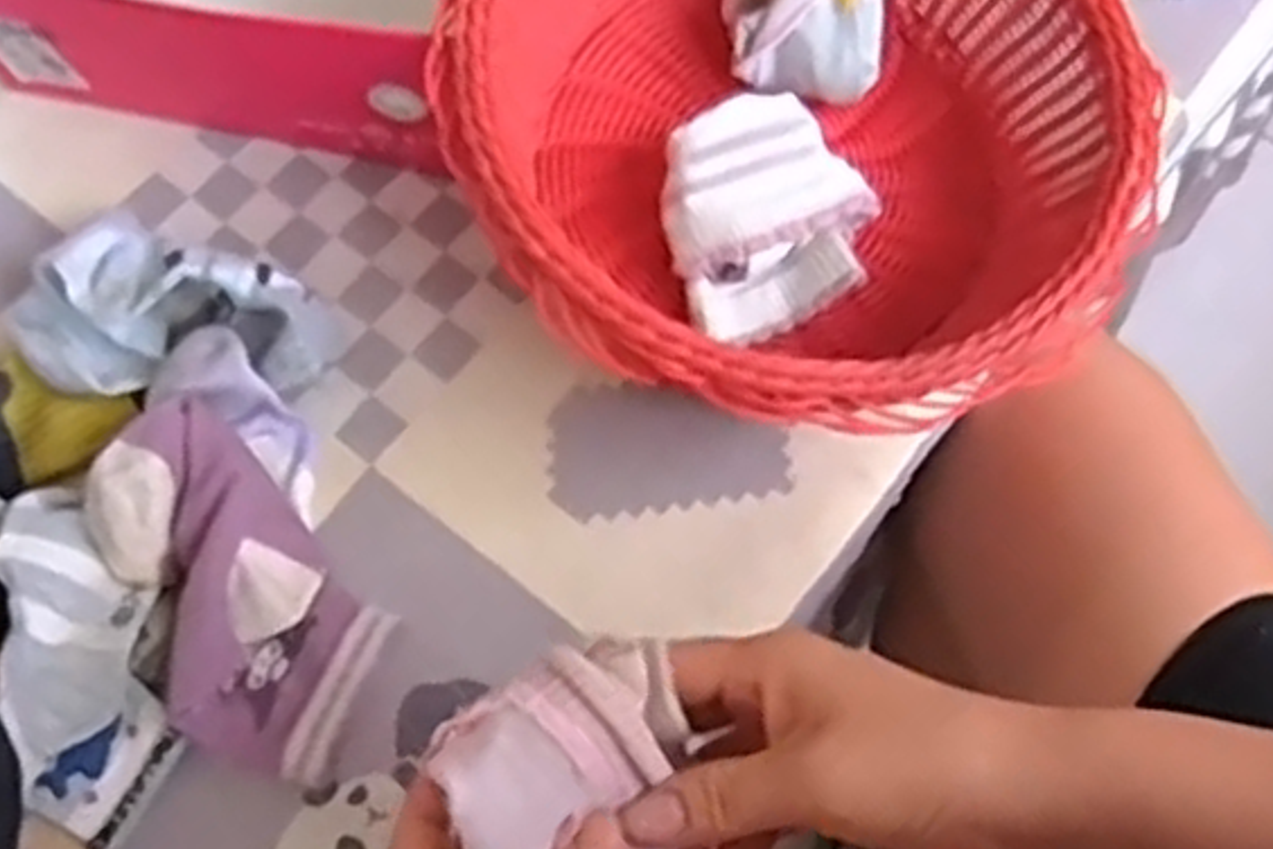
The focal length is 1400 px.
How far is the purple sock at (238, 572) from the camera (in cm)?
54.8
